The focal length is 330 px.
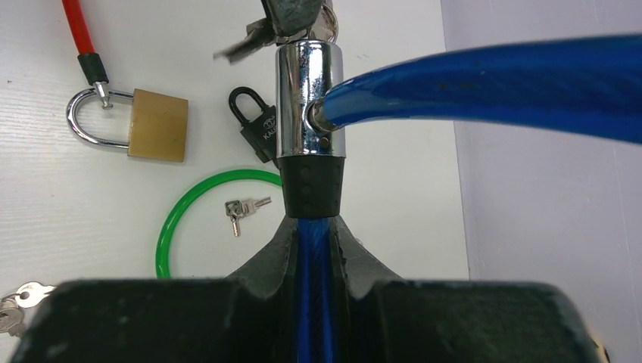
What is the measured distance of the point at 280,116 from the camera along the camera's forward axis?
11.6 centimetres

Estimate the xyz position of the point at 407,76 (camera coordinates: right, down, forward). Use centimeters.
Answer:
(1.8, -2.1, 6.5)

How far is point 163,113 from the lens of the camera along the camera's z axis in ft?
1.060

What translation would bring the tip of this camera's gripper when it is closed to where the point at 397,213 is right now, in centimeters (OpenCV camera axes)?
(12.9, 3.4, 38.7)

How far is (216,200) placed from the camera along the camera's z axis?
1.186ft

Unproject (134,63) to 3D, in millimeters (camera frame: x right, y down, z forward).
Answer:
(-186, -119, 326)

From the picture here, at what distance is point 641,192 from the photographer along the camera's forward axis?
1.566 feet

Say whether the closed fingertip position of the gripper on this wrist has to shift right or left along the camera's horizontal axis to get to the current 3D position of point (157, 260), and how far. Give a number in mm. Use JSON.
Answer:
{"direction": "left", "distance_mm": 155}

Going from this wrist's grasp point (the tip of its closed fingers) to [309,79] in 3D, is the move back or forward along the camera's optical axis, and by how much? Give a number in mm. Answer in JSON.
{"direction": "back", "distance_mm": 40}

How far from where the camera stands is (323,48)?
0.365 ft

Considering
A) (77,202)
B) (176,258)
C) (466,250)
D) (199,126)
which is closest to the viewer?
(77,202)

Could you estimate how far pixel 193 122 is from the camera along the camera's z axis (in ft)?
1.166

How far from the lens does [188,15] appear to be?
362mm

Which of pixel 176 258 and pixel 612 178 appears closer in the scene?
pixel 176 258

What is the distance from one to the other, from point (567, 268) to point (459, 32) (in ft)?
1.629

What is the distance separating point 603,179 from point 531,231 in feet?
0.452

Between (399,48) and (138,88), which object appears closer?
(138,88)

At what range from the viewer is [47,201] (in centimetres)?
27.6

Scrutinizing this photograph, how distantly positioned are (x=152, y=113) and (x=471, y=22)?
64.0cm

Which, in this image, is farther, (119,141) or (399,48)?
(399,48)

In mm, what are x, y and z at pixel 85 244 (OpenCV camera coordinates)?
(-208, 55, 288)

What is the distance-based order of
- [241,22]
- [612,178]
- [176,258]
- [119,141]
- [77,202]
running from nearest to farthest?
[77,202] < [119,141] < [176,258] < [241,22] < [612,178]

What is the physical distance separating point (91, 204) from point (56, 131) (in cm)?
7.0

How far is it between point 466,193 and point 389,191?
23.4 centimetres

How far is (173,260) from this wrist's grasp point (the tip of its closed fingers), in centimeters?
24.0

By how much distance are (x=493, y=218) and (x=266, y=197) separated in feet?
1.567

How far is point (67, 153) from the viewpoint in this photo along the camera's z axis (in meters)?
0.287
